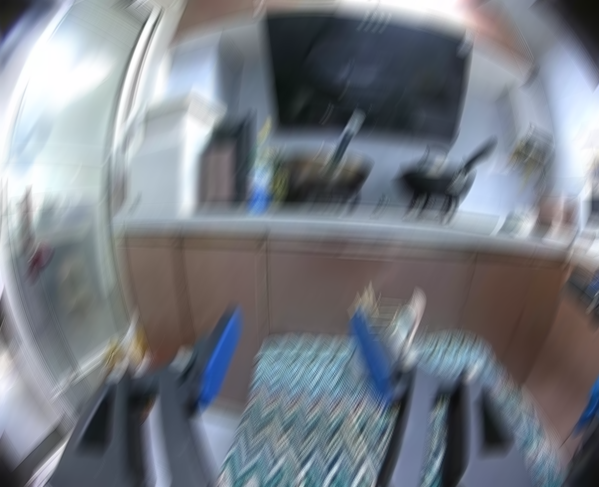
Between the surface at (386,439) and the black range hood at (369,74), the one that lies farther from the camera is the black range hood at (369,74).
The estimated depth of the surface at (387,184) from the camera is 1.04 metres.
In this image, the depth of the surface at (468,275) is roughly 0.51 metres.
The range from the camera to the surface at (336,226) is 0.52 metres.
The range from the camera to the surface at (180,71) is 0.74 metres.
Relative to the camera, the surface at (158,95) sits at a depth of 0.74 metres.
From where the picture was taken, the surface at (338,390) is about 0.40 metres away.
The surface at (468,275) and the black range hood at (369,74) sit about 0.76 metres from each other.
